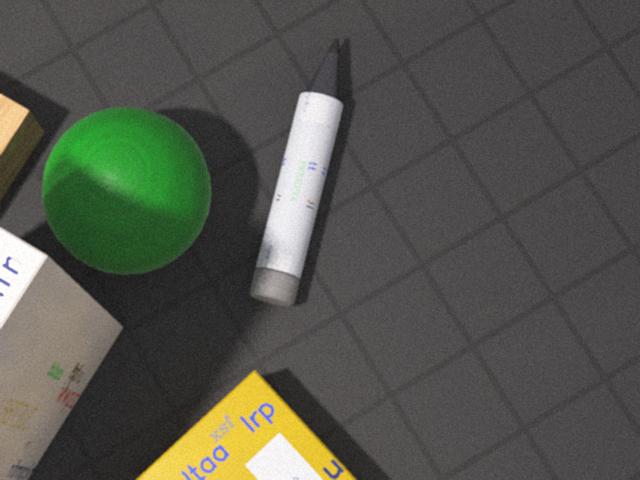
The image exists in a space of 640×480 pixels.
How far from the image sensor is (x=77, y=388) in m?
0.555

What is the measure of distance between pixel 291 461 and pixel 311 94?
15.2 cm

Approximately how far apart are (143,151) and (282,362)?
0.360 feet

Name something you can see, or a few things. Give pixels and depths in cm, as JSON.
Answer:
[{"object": "marker", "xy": [299, 185], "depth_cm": 56.7}]

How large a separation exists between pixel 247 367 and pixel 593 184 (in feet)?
0.541

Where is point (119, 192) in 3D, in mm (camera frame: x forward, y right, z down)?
(518, -75, -18)

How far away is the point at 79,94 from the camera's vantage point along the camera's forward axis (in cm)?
59.4

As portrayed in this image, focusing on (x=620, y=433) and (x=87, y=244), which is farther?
(x=620, y=433)

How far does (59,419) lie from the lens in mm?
556

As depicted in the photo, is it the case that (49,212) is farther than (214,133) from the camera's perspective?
No

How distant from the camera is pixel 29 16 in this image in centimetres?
60.1

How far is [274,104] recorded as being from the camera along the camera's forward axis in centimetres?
59.3

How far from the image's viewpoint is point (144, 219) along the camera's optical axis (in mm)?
522

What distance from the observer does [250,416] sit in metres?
0.540

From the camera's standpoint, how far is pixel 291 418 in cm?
54.0

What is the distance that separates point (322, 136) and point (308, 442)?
0.126 m

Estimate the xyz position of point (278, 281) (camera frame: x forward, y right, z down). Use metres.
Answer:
(0.559, -0.017, 0.017)
